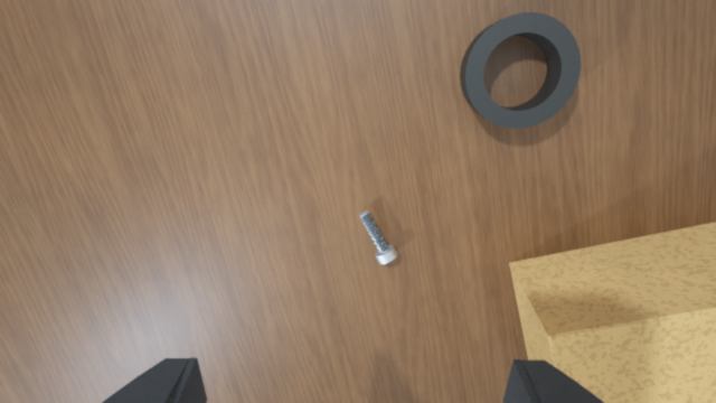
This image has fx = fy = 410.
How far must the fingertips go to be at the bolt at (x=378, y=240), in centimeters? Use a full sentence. The bolt at (x=378, y=240) sits 11.7 cm from the gripper's fingertips.
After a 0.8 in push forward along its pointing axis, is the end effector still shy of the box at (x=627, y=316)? Yes
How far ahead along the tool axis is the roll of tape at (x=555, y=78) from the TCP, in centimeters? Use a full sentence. Moving straight along its axis, the tool tip reaches the level of the roll of tape at (x=555, y=78) after 11.1 cm.
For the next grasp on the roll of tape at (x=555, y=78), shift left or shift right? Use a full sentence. In this image, the roll of tape at (x=555, y=78) sits on the gripper's right.
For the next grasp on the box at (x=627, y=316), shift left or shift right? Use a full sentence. Relative to the gripper, the box at (x=627, y=316) is on the right.
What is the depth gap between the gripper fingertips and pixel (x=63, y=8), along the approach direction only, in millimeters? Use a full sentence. Pixel (x=63, y=8) lies ahead of the gripper tips, along the gripper axis, by 156 mm.
